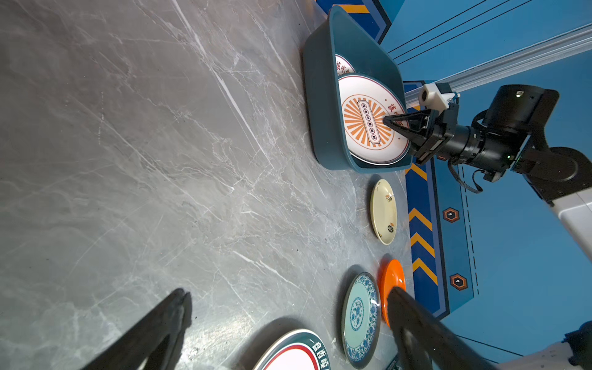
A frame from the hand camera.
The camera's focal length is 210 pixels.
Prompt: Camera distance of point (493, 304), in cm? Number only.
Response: 60.4

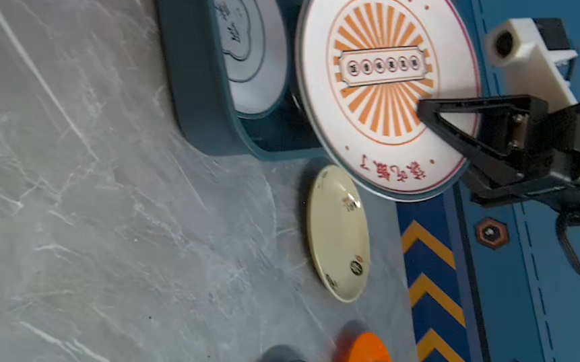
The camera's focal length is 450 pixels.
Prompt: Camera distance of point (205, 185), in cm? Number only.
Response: 41.4

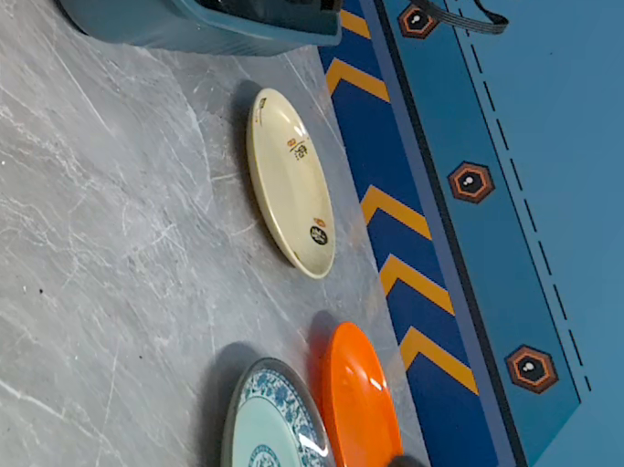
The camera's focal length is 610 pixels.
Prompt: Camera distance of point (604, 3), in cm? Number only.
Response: 79.8

